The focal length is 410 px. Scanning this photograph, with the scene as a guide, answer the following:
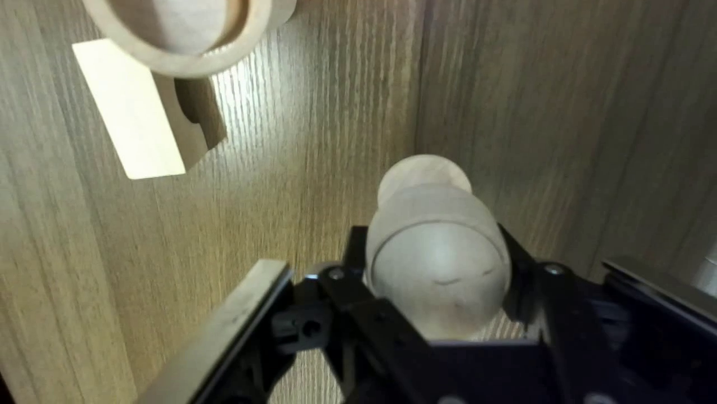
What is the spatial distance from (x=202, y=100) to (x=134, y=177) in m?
0.05

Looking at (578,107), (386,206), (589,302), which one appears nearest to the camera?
(589,302)

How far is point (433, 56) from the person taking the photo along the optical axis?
0.18 m

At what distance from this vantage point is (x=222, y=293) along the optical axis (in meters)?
0.26

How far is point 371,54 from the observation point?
0.18 m

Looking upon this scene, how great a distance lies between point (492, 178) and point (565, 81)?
0.179 feet

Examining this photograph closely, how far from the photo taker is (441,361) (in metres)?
0.08

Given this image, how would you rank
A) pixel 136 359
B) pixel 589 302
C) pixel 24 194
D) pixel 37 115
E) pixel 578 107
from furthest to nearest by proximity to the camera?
pixel 136 359 > pixel 24 194 > pixel 37 115 > pixel 578 107 > pixel 589 302

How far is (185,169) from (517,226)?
6.71 inches

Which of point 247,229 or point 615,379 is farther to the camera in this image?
point 247,229

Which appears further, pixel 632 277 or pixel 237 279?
pixel 237 279

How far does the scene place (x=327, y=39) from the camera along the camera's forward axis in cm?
18.4

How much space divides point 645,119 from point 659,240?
70 millimetres

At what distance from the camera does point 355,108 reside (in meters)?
0.20

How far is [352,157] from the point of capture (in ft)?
0.69

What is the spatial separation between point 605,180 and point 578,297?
0.428 ft

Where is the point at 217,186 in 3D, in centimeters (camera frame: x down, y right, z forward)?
(-0.9, -7.7, 22.3)

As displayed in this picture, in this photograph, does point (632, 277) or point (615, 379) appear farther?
point (632, 277)

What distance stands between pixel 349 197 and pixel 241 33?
0.427 ft

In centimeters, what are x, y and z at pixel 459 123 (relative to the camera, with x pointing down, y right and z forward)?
(-3.8, 4.8, 19.7)

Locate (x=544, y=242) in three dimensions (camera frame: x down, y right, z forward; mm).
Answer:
(21, 101, 224)

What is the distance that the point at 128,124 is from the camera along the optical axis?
0.587ft

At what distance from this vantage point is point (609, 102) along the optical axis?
0.615ft
